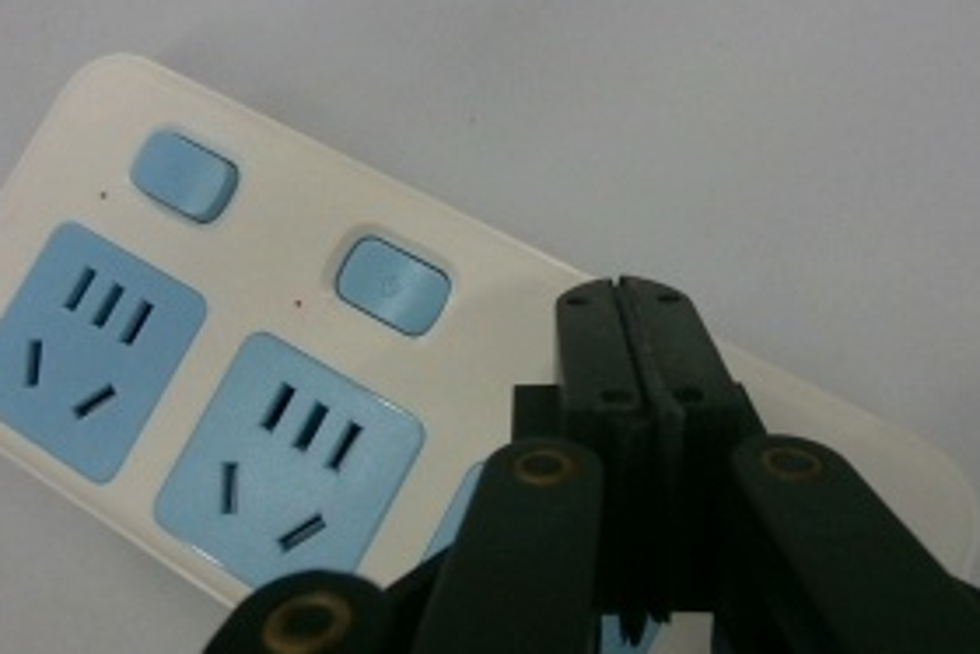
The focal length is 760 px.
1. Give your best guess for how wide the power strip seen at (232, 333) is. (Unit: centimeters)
6.9 cm
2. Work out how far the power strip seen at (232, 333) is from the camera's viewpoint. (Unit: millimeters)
122 mm
